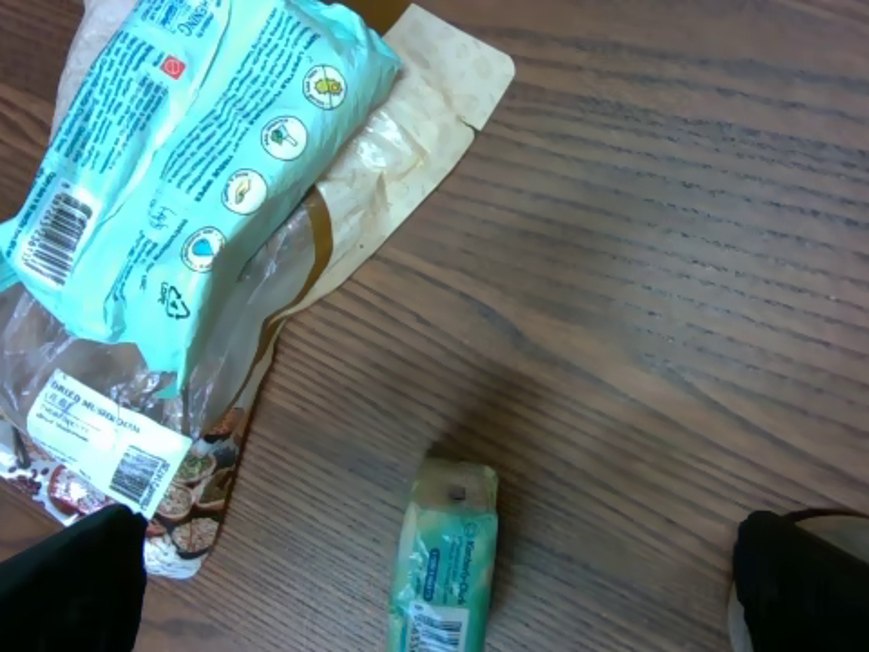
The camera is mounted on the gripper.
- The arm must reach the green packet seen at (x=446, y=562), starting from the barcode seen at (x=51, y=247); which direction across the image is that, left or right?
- right
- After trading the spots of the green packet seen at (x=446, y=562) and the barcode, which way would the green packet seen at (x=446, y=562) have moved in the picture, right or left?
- left
